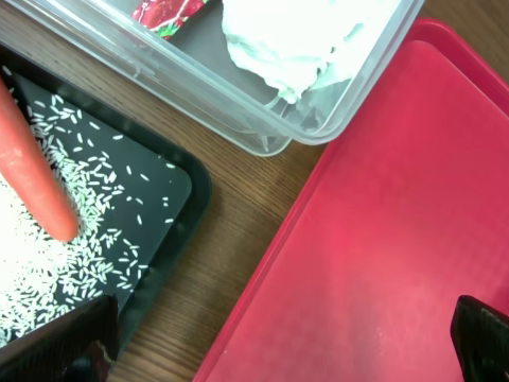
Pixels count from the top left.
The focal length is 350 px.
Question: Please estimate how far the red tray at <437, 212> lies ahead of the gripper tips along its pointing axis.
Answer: about 0.215 m

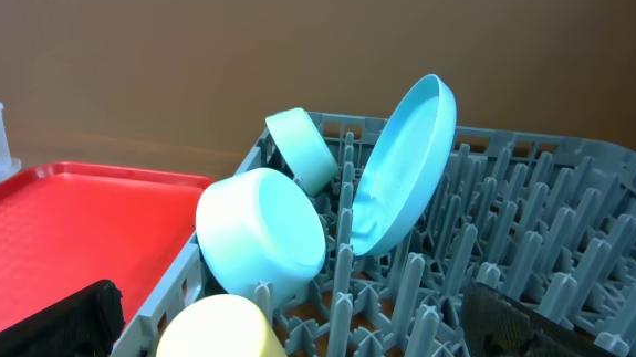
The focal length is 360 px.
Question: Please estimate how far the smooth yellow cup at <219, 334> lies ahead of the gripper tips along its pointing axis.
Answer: about 0.056 m

